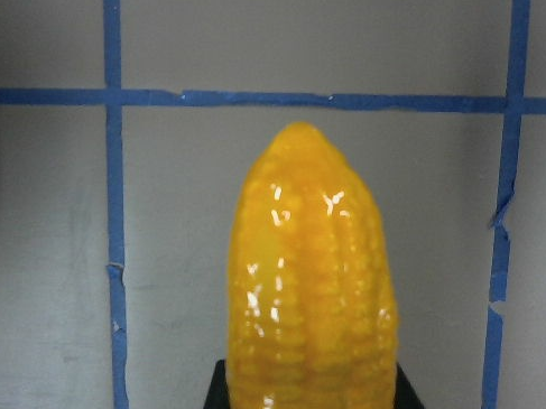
From the camera, how far is pixel <462, 8> in centimetres?
Around 29.2 cm.
Tell me how far into the scene pixel <376, 366> sits, measured from the camera. (Unit: centimetres)
It's about 12.2 cm away.
Checking: how far is pixel <3, 49> from pixel <338, 82> in centimetres?
19.9 cm or so.
Using depth, how far is pixel <462, 8> from pixel <376, 366> in centimetres?
About 24.1 cm, straight-line.
